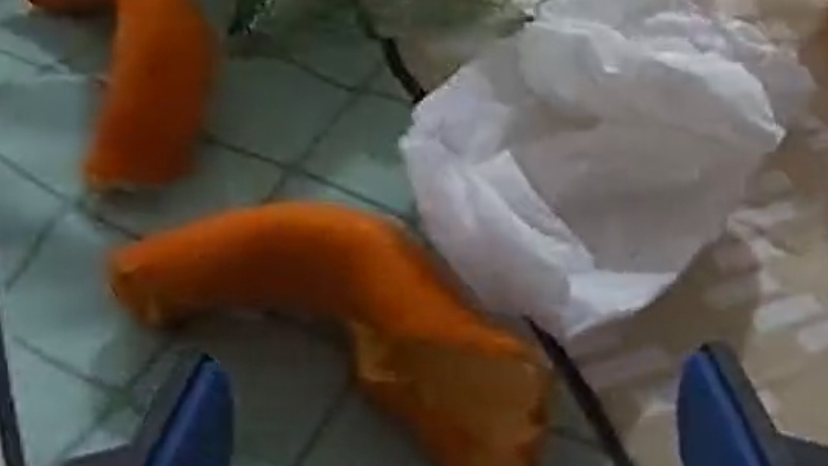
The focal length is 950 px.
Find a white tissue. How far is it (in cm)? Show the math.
Location: (575, 168)
Opposite edges: (504, 41), (708, 244)
Span in the image = sqrt((708 - 504)^2 + (244 - 41)^2) = 288 px
Actual span: about 4.6 cm
Distance from the camera = focal length * actual span / span in the image = 950 * 4.6 / 288 = 15.2 cm
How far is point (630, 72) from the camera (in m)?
0.145
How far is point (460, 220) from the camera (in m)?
0.128
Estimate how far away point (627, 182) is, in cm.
14.5
